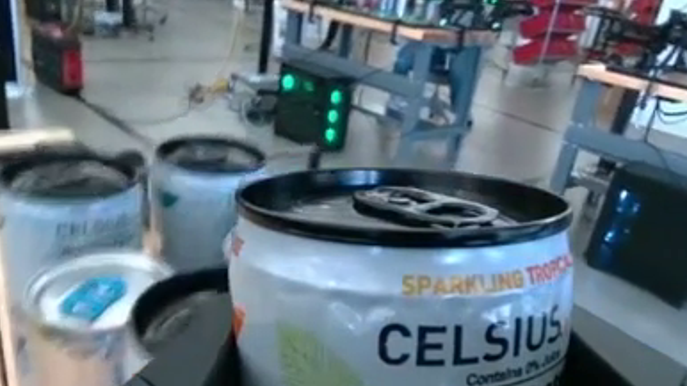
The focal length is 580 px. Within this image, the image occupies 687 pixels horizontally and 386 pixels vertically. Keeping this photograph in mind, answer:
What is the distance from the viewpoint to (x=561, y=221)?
8.5cm

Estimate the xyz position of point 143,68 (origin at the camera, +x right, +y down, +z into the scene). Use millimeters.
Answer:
(-1652, -1021, 4813)

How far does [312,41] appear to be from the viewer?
13.443ft

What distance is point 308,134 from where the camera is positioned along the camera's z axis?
147.22 inches

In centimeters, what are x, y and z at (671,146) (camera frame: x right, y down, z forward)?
(166.3, -23.1, 298.8)

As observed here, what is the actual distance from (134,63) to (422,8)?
2737 millimetres

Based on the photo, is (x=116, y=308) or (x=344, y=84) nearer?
(x=116, y=308)

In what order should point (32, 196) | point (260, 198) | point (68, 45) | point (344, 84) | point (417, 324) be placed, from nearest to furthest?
point (417, 324) < point (260, 198) < point (32, 196) < point (344, 84) < point (68, 45)

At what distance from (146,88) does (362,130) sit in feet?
5.40

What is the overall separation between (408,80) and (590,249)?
136.1 cm

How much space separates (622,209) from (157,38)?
4300mm

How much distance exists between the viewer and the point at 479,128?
4.46m

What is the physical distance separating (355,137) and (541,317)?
386.6cm

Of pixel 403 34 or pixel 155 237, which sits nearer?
pixel 155 237

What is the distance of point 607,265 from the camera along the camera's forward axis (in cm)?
273.6

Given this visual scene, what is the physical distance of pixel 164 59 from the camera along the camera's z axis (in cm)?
512.7

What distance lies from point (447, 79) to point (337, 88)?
0.67 m

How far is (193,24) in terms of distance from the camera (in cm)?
558.2

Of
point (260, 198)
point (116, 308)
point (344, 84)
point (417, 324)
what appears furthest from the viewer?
point (344, 84)

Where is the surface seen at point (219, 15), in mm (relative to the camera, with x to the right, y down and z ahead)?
(-1208, -1724, 5748)

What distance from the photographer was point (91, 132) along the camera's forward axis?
10.768 ft

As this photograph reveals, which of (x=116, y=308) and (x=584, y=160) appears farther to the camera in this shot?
(x=584, y=160)

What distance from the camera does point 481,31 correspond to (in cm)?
334.3
